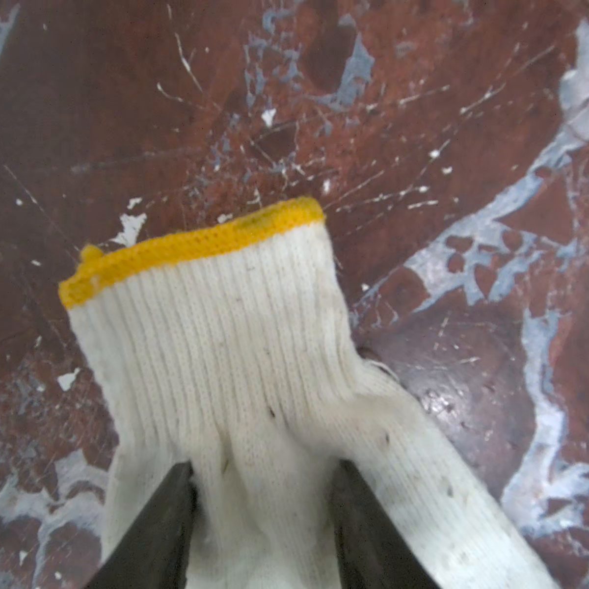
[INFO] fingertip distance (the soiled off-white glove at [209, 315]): 1.8 in
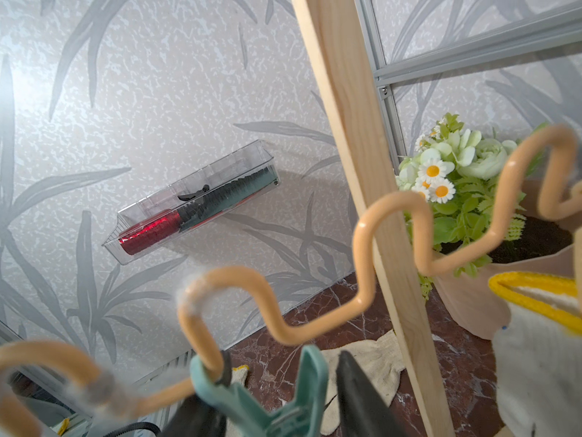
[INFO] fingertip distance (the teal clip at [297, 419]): 0.7 in
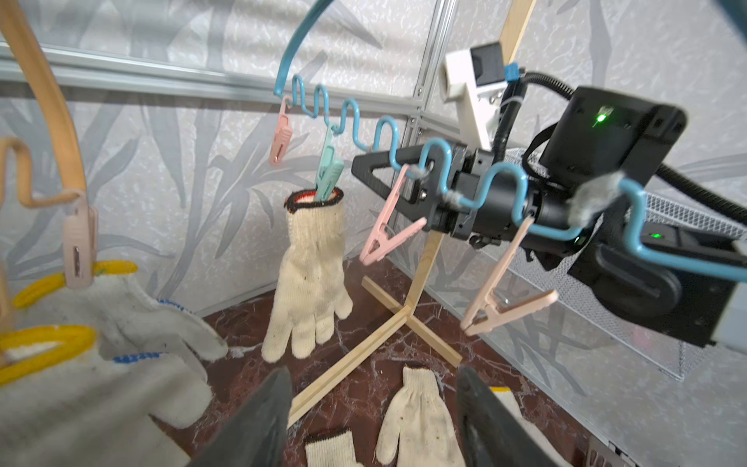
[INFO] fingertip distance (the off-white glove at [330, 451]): 14.4 in
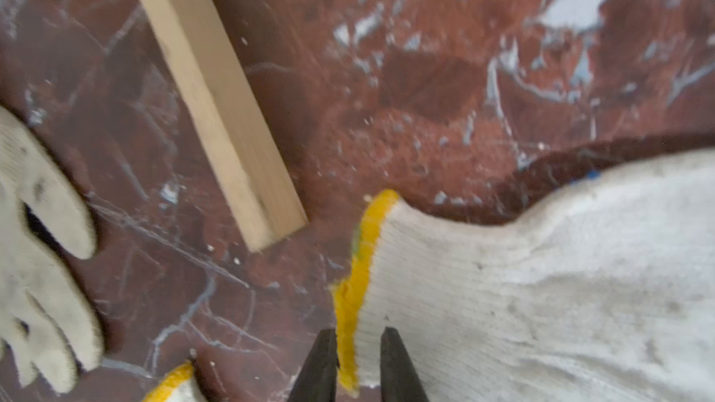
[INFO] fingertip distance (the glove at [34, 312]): 8.7 in
